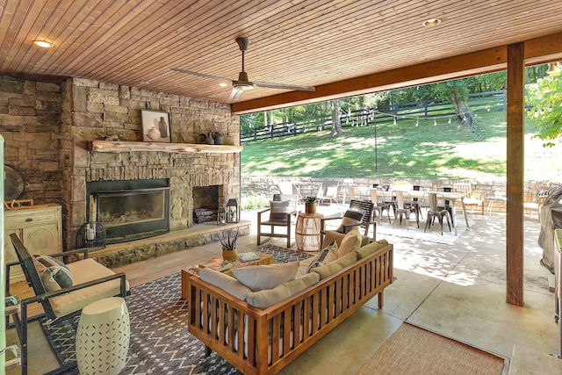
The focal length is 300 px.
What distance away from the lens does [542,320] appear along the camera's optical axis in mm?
2900

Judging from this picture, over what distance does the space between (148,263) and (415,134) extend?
13706mm

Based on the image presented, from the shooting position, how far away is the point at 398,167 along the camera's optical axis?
12.1 m

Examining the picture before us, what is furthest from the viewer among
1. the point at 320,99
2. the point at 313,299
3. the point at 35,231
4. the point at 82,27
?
the point at 320,99

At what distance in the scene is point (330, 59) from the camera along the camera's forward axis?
369cm

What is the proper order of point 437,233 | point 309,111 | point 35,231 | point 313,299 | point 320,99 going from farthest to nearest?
1. point 309,111
2. point 437,233
3. point 320,99
4. point 35,231
5. point 313,299

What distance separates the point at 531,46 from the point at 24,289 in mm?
6485

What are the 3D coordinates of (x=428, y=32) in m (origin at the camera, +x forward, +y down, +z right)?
(2.89, -1.51, 1.44)

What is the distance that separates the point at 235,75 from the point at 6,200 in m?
3.72

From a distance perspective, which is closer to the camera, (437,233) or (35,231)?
(35,231)

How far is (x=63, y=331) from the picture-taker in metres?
2.79

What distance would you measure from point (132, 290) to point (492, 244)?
601 cm

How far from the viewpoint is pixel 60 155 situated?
475 centimetres

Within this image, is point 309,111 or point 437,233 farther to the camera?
point 309,111

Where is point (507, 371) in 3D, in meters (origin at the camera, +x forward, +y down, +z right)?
(2.21, 1.37, 1.68)

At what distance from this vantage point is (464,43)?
3.20 meters

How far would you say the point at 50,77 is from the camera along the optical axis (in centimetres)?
438

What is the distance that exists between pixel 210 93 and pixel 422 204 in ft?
23.2

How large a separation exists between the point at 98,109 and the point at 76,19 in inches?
92.5

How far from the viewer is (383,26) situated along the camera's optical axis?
2766 millimetres

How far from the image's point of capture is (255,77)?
15.0ft

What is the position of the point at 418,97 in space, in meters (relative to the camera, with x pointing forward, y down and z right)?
(16.42, -4.94, 7.58)

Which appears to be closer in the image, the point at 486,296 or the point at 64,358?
the point at 64,358
